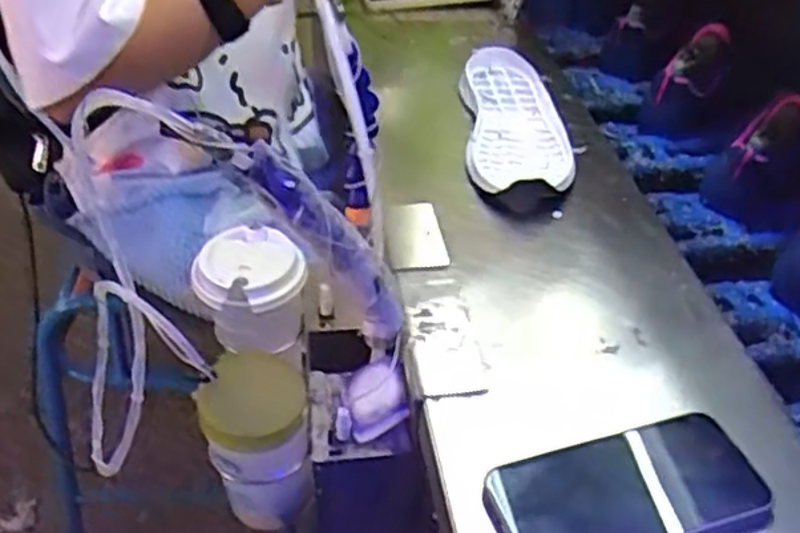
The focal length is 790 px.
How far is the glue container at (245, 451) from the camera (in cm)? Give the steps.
Edges: (246, 351), (264, 531)
Real span ~ 13.7 cm
Apparent span = sqrt((264 - 246)**2 + (531 - 351)**2) = 181 px
Distance = focal length * real span / apparent span = 790 * 13.7 / 181 = 59.8 cm
